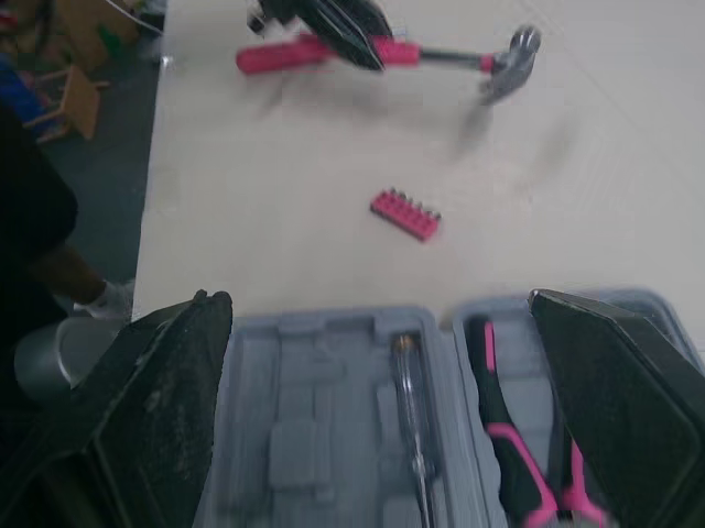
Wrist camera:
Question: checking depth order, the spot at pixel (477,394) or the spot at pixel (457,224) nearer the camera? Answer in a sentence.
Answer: Between the spot at pixel (477,394) and the spot at pixel (457,224), the one more in the foreground is the spot at pixel (477,394).

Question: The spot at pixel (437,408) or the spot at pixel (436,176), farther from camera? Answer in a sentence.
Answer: As for the spot at pixel (437,408) and the spot at pixel (436,176), the farther away is the spot at pixel (436,176).

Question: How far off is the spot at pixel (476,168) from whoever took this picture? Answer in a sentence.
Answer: Looking through the camera, the spot at pixel (476,168) is about 339 mm away.

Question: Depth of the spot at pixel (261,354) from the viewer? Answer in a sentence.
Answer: The spot at pixel (261,354) sits 233 mm from the camera.

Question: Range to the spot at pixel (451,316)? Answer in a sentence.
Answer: The spot at pixel (451,316) lies at roughly 265 mm from the camera.

